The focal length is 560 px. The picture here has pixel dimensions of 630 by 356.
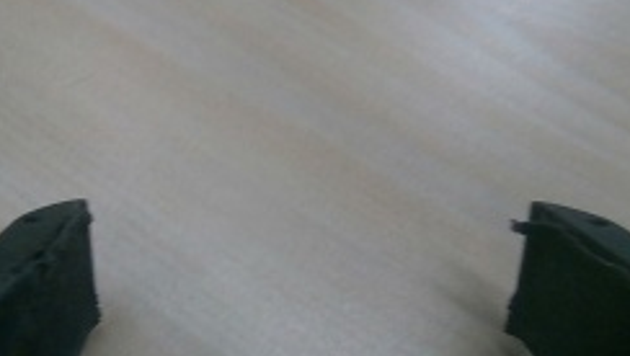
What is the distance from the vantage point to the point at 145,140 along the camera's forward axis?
12.4 centimetres

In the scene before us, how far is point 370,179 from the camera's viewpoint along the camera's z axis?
125 mm

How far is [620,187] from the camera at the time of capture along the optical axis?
0.430 ft

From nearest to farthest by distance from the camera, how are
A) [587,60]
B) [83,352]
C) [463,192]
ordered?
[83,352] → [463,192] → [587,60]

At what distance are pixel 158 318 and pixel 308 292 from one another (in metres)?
0.03

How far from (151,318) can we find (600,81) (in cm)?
12.2

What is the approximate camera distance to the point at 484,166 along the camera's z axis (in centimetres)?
13.0

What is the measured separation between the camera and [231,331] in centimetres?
10.4

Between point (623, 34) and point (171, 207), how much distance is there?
126 millimetres

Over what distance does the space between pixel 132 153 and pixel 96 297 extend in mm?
36

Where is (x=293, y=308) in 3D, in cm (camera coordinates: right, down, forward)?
(-0.4, 2.5, 10.8)

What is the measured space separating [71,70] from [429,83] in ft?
0.29

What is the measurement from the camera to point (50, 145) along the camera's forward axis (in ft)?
0.39

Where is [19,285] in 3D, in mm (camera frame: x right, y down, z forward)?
(-35, 13, 63)

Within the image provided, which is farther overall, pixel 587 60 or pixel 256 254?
pixel 587 60

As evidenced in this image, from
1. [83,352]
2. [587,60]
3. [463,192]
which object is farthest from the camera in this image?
[587,60]

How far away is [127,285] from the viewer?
0.11 metres

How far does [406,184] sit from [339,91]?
0.03m

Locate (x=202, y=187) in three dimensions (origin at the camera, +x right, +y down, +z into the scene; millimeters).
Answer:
(-24, 2, 119)

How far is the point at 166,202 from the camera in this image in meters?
0.12

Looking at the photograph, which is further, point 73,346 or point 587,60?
point 587,60

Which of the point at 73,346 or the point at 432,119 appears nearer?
the point at 73,346

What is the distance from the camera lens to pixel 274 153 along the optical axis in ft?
0.41
